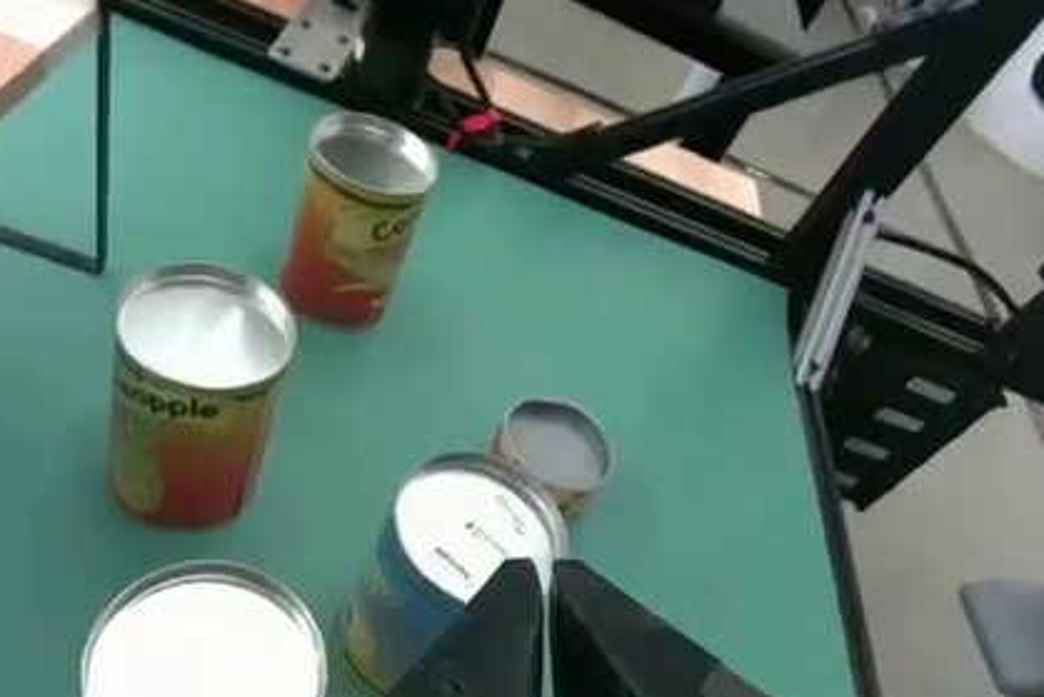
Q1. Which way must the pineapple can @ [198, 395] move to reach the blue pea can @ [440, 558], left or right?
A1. right

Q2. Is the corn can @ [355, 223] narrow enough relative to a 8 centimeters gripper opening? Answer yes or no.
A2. yes

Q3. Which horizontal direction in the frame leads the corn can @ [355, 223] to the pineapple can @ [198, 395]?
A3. left

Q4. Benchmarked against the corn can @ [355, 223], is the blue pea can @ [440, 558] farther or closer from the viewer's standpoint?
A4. closer

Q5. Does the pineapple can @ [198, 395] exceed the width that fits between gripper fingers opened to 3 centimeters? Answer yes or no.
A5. yes

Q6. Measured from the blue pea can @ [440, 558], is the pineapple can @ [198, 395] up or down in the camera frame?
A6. up

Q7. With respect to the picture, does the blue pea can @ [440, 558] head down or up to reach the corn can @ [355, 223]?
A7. up

